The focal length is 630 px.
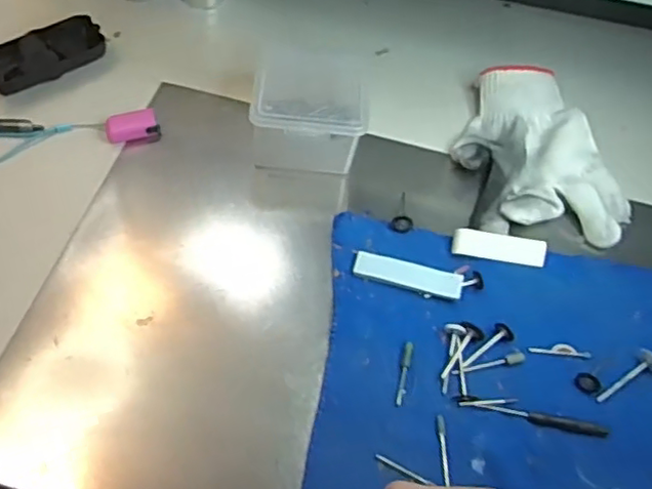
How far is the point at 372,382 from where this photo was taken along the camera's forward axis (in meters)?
0.441

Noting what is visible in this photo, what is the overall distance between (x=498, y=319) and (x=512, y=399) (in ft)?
0.188

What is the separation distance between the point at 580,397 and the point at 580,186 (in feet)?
0.547

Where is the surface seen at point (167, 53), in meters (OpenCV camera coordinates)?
(-0.154, -0.185, 0.602)

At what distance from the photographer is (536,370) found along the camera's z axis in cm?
46.0

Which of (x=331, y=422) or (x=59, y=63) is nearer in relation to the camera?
(x=331, y=422)

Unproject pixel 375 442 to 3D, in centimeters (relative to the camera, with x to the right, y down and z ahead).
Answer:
(3.0, 12.9, 42.0)

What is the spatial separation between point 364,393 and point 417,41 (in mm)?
366

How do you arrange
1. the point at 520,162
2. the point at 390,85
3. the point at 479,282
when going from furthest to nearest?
1. the point at 390,85
2. the point at 520,162
3. the point at 479,282

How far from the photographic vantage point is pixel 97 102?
21.72 inches

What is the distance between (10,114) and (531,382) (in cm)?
47.1

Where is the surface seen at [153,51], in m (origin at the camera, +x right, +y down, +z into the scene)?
(-0.168, -0.188, 0.601)

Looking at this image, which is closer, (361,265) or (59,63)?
(361,265)

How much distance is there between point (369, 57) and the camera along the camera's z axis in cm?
62.6

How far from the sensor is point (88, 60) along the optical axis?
1.856ft

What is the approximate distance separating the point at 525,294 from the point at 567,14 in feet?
0.963

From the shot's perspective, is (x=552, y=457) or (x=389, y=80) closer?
(x=552, y=457)

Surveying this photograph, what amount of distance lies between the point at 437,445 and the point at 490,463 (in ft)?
0.110

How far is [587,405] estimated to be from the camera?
0.448 metres

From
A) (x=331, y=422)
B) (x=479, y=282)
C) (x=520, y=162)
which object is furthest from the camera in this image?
(x=520, y=162)

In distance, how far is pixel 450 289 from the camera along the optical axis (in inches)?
18.83

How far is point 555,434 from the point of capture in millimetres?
437

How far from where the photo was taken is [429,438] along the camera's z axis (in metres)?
0.424
